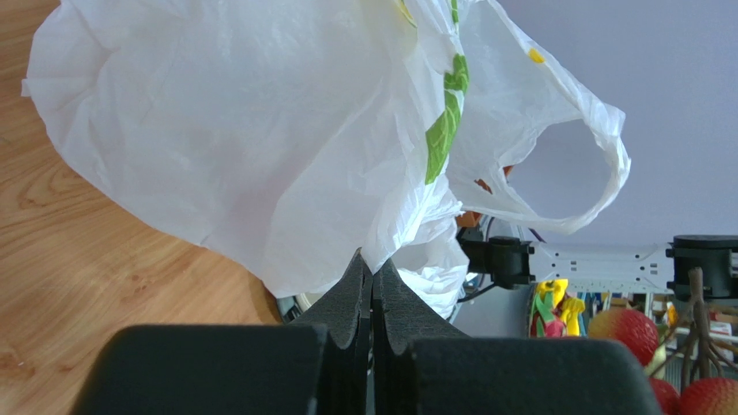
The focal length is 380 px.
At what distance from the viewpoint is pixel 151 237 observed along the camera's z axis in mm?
331

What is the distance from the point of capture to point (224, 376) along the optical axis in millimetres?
31

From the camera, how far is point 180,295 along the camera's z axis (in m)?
0.348

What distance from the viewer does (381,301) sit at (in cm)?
9.4

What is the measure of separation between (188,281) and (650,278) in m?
0.593

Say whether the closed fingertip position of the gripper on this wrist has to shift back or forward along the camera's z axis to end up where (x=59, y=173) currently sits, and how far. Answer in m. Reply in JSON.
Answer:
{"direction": "forward", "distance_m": 0.133}

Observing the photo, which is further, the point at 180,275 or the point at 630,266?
the point at 630,266

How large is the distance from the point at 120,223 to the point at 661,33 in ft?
2.527

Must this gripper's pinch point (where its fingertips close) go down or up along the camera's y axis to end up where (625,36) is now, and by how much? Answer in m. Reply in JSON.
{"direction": "up", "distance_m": 0.302}

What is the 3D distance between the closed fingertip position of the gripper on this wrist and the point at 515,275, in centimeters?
55.0

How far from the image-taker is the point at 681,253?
512mm

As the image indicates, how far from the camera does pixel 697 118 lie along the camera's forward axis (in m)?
0.652

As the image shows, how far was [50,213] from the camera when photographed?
27.8 centimetres

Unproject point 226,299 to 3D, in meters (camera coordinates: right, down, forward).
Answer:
(-0.151, 0.091, 0.383)

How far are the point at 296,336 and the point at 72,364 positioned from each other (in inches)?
13.97

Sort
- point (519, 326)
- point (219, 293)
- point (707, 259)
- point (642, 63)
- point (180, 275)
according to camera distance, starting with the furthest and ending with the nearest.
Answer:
1. point (519, 326)
2. point (642, 63)
3. point (707, 259)
4. point (219, 293)
5. point (180, 275)

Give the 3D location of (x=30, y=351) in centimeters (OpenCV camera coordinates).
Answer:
(-24.9, 10.2, 26.8)

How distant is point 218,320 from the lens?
0.376 metres

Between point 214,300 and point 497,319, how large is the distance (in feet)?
2.341

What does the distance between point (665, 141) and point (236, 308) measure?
2.603ft

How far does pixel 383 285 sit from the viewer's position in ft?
0.351

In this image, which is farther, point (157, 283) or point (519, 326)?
point (519, 326)

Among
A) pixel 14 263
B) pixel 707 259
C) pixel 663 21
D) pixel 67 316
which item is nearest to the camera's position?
pixel 14 263

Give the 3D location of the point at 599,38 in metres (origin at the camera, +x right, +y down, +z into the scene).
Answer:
(0.372, -0.285, 0.612)

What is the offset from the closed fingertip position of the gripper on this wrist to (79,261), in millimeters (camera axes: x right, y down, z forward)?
(-231, 21, 142)

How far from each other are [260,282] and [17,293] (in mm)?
197
